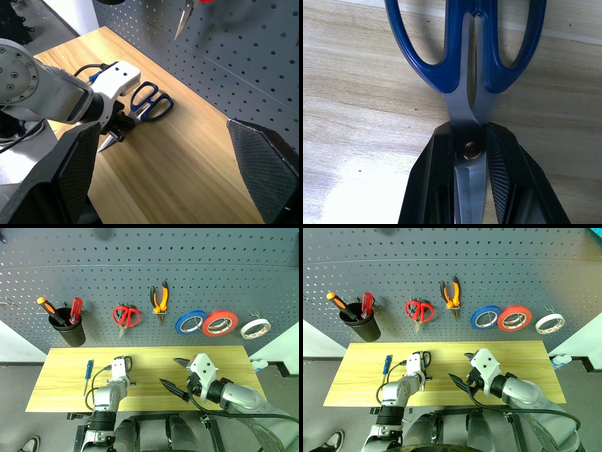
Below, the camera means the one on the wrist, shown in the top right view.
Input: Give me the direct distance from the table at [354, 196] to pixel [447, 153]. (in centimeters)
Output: 8.3 centimetres
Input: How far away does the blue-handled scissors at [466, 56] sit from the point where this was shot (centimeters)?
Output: 8.7 centimetres
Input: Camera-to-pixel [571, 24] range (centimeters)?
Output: 11.6 centimetres
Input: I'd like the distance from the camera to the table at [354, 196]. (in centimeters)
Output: 11.4 centimetres
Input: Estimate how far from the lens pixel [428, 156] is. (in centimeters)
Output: 7.0 centimetres
